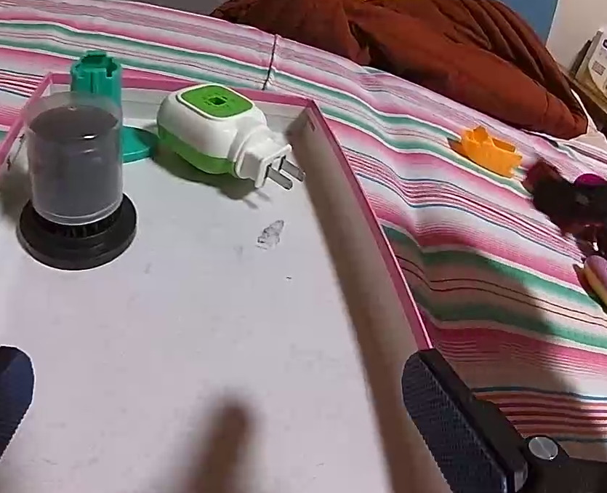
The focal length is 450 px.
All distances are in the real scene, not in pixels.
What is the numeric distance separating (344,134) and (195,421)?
0.254 meters

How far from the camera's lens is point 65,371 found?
5.78 inches

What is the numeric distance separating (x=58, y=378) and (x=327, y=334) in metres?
0.117

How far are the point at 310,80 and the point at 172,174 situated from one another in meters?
0.214

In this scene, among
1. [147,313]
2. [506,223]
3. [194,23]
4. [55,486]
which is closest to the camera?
[55,486]

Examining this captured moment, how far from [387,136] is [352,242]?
0.190 m

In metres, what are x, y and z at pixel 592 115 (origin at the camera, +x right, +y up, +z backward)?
(0.845, 0.342, -1.044)

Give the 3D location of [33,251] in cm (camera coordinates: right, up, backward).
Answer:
(-12.0, -0.4, -17.3)

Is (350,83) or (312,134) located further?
(350,83)

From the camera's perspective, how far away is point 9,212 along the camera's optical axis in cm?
18.6

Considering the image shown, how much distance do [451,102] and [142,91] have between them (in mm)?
385

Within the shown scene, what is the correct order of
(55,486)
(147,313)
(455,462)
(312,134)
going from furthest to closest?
(312,134) → (147,313) → (55,486) → (455,462)

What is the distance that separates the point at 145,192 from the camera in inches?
8.99

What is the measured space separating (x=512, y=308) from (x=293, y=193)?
15.9 cm

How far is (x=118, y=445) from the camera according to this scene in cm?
13.5

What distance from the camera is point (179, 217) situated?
0.223 metres

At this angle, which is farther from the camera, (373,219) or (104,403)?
(373,219)

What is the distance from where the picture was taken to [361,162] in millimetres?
322

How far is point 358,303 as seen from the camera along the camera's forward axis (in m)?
0.217

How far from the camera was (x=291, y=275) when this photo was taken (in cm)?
22.0

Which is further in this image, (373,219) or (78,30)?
(78,30)

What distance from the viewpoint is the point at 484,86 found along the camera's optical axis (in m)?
0.511

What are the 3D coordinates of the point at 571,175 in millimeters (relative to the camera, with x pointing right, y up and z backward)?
(364, 85, -516)
